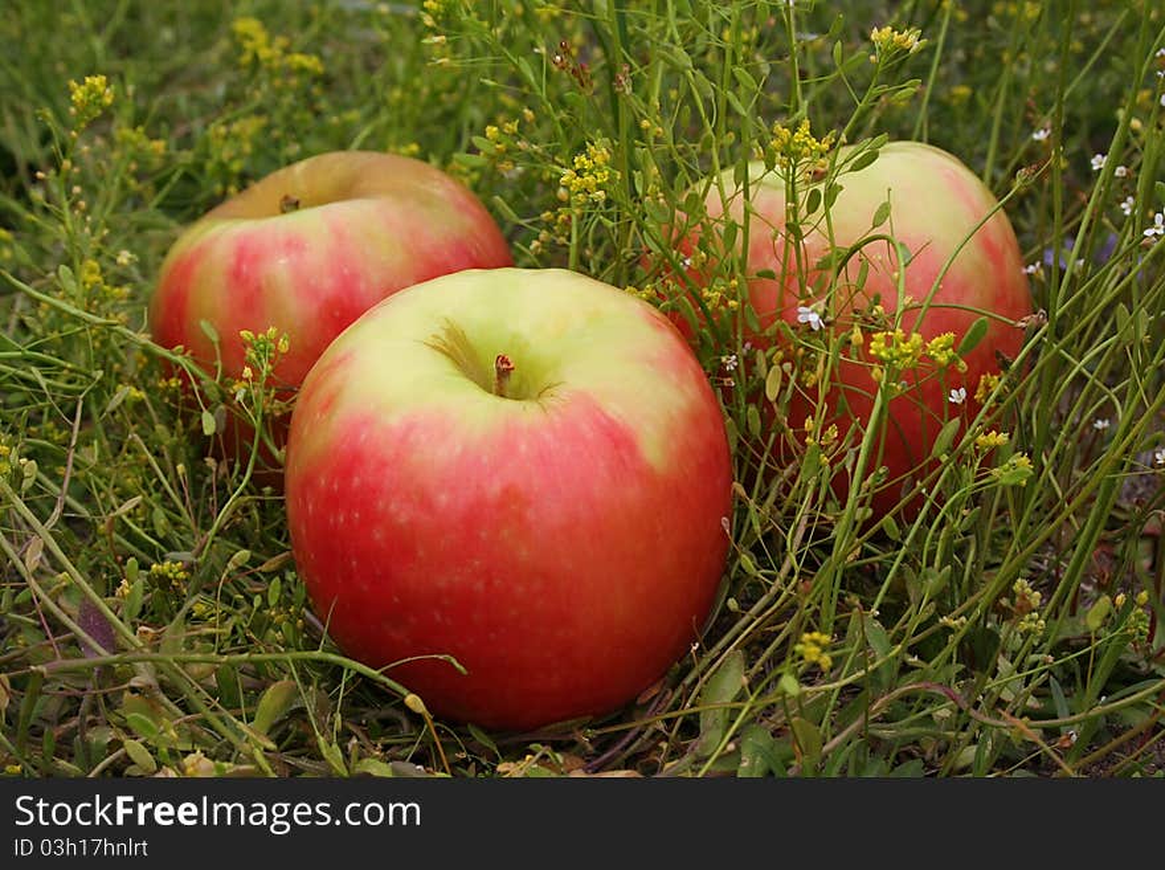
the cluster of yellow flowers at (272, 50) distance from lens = 51.1 cm
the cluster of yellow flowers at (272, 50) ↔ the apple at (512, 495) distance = 18.8 cm
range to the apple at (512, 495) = 36.3 cm
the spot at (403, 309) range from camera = 39.0 cm
